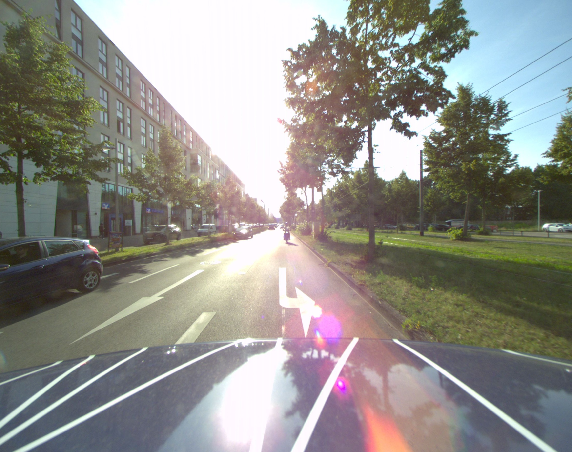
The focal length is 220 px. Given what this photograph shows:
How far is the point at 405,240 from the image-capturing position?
19302mm

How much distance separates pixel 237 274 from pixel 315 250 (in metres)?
5.58

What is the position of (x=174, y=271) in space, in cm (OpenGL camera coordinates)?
(-431, -175, -861)

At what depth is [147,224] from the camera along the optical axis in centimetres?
3589

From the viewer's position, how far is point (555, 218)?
74591 millimetres

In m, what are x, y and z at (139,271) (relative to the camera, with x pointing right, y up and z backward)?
(-5.90, -1.81, -8.89)

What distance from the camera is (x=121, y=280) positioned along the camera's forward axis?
7.40 m

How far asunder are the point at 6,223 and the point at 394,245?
2953cm

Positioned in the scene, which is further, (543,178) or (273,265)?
(543,178)

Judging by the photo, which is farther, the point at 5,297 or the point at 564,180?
the point at 564,180

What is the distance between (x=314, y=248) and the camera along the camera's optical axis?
12924 millimetres

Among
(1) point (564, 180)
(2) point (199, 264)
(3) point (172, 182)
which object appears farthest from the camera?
(1) point (564, 180)

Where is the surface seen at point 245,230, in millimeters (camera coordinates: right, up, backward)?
(-4959, -583, -27077)

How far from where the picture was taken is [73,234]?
23.2m

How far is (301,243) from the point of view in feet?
59.5

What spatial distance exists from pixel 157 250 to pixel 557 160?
30734mm

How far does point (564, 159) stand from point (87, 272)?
3001 cm

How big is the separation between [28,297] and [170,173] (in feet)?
46.3

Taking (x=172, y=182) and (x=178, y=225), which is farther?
(x=178, y=225)

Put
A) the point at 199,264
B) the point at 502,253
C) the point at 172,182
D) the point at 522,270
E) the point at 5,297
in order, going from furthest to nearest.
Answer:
the point at 172,182, the point at 502,253, the point at 199,264, the point at 522,270, the point at 5,297

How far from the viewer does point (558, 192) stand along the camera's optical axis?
249ft

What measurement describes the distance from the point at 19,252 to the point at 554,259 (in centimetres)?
1721

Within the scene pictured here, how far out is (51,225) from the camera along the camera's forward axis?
2065 centimetres
